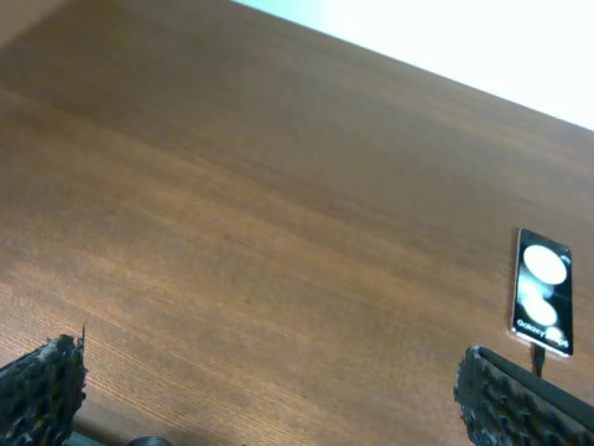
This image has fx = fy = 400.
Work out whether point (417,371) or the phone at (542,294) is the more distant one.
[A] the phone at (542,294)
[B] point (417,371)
A

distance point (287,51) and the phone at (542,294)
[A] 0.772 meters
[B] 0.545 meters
B

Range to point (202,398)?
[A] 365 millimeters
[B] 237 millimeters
A

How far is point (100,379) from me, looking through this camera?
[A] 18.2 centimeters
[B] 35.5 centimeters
B

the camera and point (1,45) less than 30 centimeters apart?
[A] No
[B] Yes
A

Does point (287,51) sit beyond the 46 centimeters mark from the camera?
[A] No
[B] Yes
B

